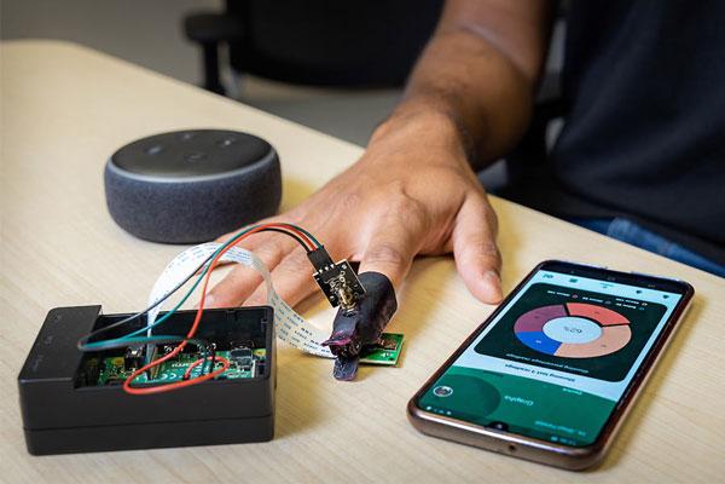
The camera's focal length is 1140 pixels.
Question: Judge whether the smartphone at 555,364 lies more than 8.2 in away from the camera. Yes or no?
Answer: yes

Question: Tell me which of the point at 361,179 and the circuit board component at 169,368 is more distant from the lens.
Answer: the point at 361,179

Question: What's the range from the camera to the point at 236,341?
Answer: 20.4 in

